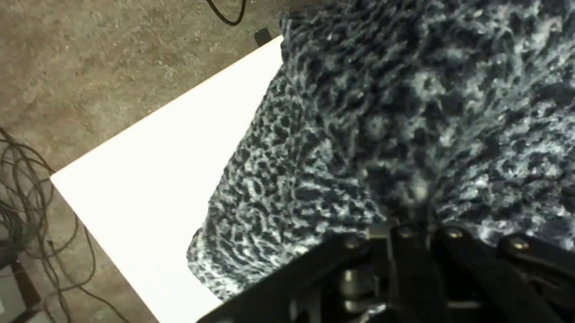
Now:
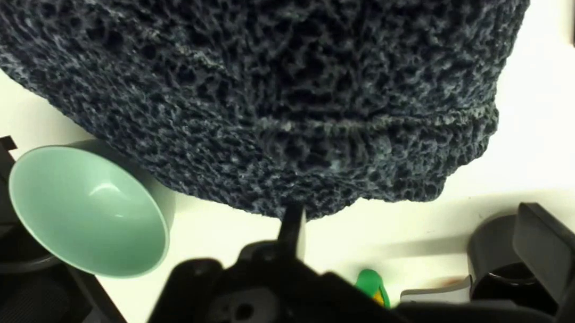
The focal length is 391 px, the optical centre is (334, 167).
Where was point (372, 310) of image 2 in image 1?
on the gripper
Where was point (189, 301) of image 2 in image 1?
on the gripper
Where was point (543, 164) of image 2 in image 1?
out of view
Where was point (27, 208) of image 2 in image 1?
out of view
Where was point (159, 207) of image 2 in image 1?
out of view
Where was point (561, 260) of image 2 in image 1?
on the gripper
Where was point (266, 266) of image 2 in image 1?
on the gripper
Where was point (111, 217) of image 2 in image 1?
out of view
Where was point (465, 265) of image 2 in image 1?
out of view
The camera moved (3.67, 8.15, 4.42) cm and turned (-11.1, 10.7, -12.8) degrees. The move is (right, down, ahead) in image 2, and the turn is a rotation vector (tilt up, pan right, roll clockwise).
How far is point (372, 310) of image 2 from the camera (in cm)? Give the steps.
In image 1: it moves with the camera, so can't triangulate
Estimated depth ≈ 8.7 cm
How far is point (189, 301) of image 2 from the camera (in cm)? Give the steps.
In image 1: it moves with the camera, so can't triangulate
Estimated depth ≈ 9.5 cm
